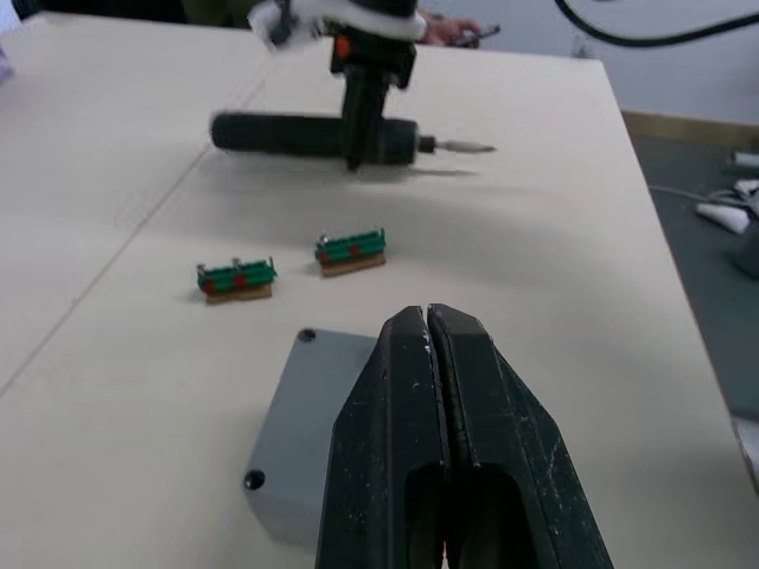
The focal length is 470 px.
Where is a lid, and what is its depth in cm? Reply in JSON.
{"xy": [318, 409], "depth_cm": 18.7}
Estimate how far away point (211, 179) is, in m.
0.402
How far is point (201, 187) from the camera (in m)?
0.394
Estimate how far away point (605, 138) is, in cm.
46.7
